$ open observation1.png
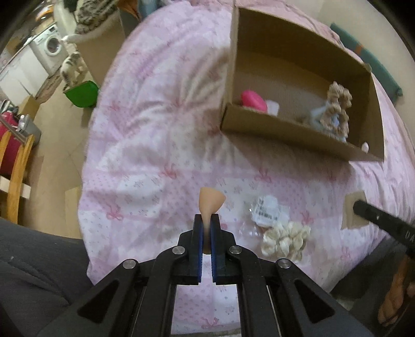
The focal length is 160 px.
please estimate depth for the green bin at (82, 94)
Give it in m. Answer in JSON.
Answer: {"value_m": 0.693}
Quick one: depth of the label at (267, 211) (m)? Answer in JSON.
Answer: {"value_m": 0.175}
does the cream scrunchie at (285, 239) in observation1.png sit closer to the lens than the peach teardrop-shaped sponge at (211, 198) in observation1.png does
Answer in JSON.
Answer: {"value": false}
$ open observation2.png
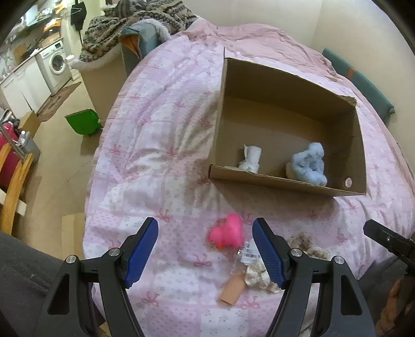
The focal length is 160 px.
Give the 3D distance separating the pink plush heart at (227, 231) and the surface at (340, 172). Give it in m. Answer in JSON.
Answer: {"value_m": 0.279}
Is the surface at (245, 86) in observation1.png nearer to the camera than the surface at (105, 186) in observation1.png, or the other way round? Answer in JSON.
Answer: {"value": "surface at (105, 186) in observation1.png"}
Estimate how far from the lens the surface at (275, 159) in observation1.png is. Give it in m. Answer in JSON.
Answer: {"value_m": 0.214}
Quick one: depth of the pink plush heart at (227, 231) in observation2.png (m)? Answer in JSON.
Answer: {"value_m": 0.190}
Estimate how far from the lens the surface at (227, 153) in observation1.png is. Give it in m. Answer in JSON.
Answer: {"value_m": 0.211}
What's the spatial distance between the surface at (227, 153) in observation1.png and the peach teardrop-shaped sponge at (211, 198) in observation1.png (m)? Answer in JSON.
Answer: {"value_m": 0.104}
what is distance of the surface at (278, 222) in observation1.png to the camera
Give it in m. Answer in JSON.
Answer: {"value_m": 0.170}
